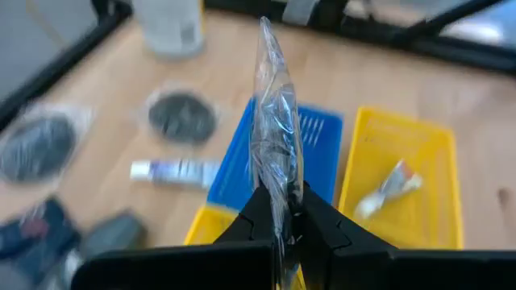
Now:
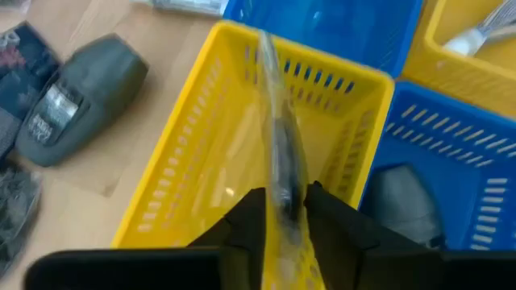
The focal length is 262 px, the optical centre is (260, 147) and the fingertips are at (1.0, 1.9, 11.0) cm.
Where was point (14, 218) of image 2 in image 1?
out of view
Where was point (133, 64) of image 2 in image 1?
[138, 231]
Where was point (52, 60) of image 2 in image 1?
[73, 228]
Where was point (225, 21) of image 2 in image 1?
[208, 205]
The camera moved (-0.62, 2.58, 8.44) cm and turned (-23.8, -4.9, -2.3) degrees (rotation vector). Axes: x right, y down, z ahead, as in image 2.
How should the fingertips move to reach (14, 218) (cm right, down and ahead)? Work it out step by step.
Same point in image 1: out of view, so can't triangulate
Depth by eye ≈ 18.2 cm
Right of the camera ≈ -17.3 cm
Down from the camera ≈ 5.0 cm
From the fingertips = (right, down, depth) - fingertips = (-17.3, 5.0, 18.2) - (1.0, 1.9, 11.0) = (-18.3, 3.1, 7.2) cm
Between the fingers? no
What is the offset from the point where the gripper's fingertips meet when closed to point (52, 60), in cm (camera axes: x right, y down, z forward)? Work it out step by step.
Same point in image 1: (73, 228)
Lens distortion: small
Corrected for the turn = (73, 228) rotated by (23.8, 4.9, 2.3) degrees = (109, 109)
Disparity in x = 109 - 52 = 57 px
Pixels from centre = 109 - 260 = -151 px
Depth = (focal length × move right - pixels from centre × move ahead) / disparity = (262 × (-0.62) - (-151) × 8.44) / 57 = (-162.44 - (-1274.44)) / 57 = 1112 / 57 = 19.5 cm
Right of the camera ≈ -15.7 cm
Down from the camera ≈ -6.6 cm
From the fingertips = (right, down, depth) - fingertips = (-15.7, -6.6, 19.5) - (1.0, 1.9, 11.0) = (-16.7, -8.5, 8.5) cm
Between the fingers? no
